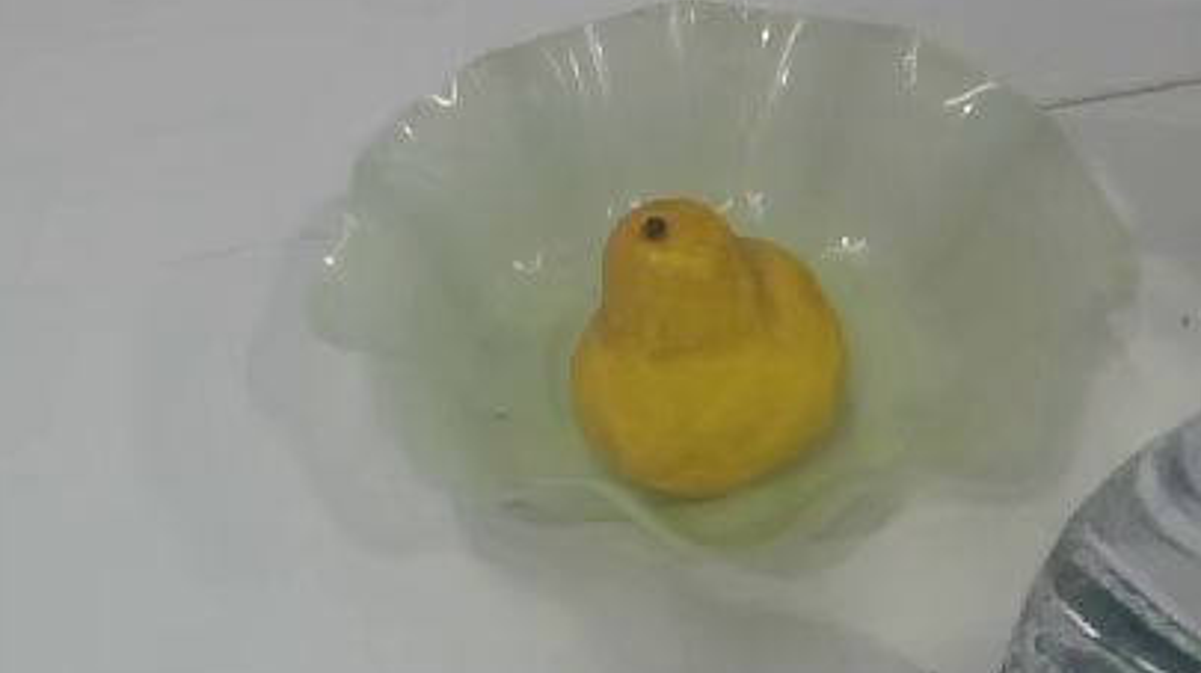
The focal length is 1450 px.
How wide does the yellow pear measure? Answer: To fit around the yellow pear, the fingers should spread 0.069 m.
